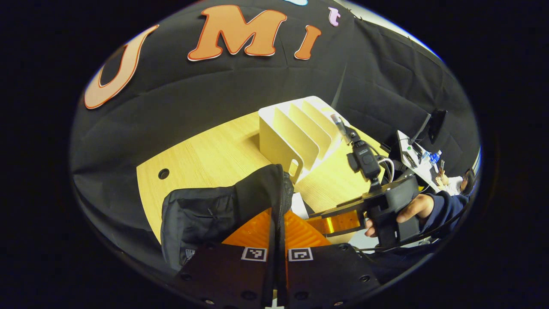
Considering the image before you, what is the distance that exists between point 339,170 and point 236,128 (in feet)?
1.79

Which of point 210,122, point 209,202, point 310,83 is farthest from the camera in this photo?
point 310,83

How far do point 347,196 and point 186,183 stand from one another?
60.7 centimetres

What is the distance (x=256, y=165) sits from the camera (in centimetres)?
52.5

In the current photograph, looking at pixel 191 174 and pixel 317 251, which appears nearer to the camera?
pixel 317 251

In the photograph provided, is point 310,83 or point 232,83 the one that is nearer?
point 232,83

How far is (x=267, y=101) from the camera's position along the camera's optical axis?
0.74 metres

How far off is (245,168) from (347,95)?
1155mm

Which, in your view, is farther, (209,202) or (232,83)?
(232,83)

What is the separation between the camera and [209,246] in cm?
6.5

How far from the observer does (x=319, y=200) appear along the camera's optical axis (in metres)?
0.44

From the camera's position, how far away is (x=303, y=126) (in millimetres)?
536

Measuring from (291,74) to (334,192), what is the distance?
71.3 centimetres

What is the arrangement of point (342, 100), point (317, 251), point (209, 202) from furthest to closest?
point (342, 100), point (209, 202), point (317, 251)

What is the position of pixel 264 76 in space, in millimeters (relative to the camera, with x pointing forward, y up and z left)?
(555, 448, 41)

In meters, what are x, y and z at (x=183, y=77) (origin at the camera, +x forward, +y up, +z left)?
(0.312, 0.306, 0.302)

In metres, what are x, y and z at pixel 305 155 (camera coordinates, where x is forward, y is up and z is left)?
(0.494, 0.011, -0.120)

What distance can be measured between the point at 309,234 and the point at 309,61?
0.91m

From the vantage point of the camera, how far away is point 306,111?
0.58 m

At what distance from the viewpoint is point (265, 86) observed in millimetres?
626

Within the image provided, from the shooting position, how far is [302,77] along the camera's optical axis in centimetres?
70.9

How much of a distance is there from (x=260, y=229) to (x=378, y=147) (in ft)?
2.79

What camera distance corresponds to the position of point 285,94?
2.483 ft
